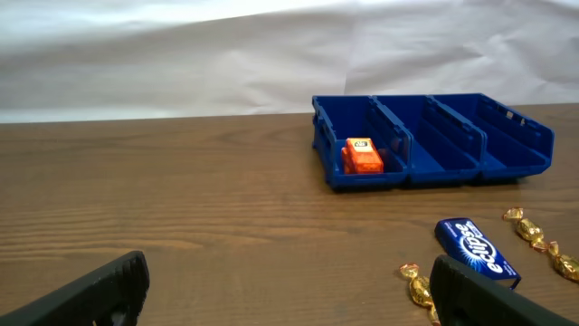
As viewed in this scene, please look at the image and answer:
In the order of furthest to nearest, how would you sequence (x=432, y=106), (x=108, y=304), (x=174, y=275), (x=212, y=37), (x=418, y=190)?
1. (x=212, y=37)
2. (x=432, y=106)
3. (x=418, y=190)
4. (x=174, y=275)
5. (x=108, y=304)

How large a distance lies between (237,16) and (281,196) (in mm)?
332

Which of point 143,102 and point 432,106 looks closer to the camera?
point 432,106

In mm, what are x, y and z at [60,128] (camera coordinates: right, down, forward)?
(-422, -67, 550)

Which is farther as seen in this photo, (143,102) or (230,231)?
(143,102)

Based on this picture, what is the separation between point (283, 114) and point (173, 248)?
0.380m

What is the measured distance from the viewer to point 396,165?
380 mm

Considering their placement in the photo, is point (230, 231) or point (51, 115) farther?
point (51, 115)

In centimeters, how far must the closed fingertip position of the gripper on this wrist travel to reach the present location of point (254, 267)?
21.1

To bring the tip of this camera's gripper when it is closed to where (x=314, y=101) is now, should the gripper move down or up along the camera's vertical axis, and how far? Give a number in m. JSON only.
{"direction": "up", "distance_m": 0.132}

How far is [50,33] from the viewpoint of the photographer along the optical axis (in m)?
0.492

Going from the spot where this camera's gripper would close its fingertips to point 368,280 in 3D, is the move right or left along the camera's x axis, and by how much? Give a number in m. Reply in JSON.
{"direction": "right", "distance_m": 0.082}

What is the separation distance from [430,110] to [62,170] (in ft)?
1.895

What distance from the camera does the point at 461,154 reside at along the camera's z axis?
402mm

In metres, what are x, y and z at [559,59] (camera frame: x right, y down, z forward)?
(0.600, -0.227, 0.632)

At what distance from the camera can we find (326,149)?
1.315 feet

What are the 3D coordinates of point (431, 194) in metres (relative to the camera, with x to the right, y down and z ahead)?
(0.202, 0.041, 0.395)

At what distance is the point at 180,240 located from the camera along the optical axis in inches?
12.68

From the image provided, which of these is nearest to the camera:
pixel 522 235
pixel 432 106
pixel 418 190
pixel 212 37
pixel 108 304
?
pixel 108 304

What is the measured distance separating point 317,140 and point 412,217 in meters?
0.187

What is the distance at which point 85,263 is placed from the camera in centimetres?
29.3

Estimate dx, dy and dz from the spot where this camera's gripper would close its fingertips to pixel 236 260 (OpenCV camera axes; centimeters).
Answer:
(-4.8, 6.3, 20.5)

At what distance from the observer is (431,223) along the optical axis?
0.348m

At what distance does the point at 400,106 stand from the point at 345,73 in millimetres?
143

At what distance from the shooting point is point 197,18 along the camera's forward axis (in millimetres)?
503

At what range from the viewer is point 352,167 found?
0.391 m

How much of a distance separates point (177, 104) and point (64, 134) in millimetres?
206
